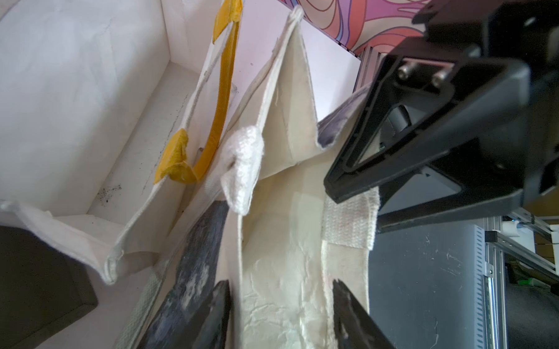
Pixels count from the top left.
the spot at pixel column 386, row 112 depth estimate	0.12 metres
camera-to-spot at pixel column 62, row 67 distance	0.20 metres
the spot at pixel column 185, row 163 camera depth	0.16 metres
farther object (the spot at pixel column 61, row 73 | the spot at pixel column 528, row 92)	the spot at pixel column 61, row 73
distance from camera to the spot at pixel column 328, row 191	0.12 metres
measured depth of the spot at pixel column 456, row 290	0.50 metres
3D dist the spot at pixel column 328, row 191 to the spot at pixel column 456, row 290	0.60 metres
